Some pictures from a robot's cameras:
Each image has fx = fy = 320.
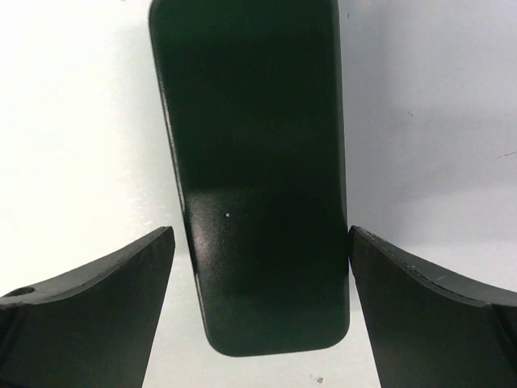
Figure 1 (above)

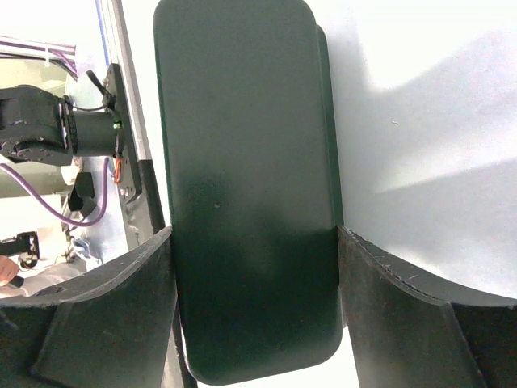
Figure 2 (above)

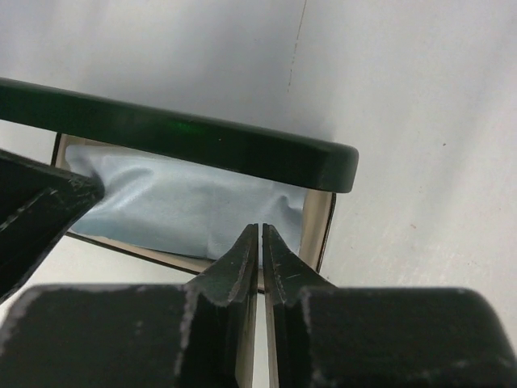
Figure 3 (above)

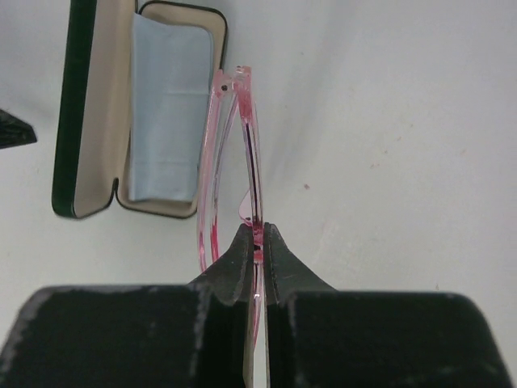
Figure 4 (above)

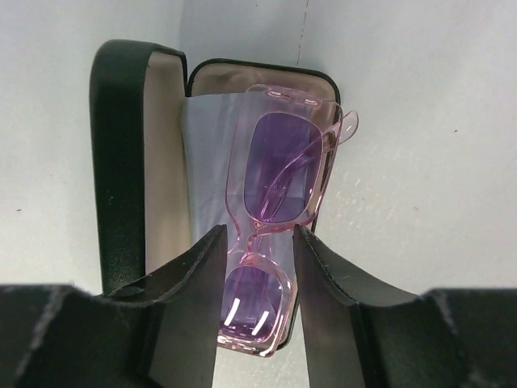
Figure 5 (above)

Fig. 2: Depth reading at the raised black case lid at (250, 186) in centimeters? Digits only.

12.9

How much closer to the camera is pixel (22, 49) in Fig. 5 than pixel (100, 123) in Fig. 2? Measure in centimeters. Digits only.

27.0

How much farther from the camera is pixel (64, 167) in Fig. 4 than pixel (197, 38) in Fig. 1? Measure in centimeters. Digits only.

6.1

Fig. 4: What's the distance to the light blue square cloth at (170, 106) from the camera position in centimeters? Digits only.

25.0

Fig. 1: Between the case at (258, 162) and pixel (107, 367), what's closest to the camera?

pixel (107, 367)

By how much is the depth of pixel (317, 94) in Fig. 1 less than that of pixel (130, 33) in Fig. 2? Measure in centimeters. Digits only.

28.8

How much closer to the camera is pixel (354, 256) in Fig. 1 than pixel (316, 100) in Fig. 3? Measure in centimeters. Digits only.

3.0

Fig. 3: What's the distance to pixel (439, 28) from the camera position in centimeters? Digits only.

15.6

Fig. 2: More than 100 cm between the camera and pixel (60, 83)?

No.

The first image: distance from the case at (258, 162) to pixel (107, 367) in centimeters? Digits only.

8.7

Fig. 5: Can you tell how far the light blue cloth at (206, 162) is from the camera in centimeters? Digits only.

14.7

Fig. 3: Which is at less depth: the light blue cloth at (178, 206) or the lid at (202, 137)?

lid

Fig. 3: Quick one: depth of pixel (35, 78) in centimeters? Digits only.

20.2

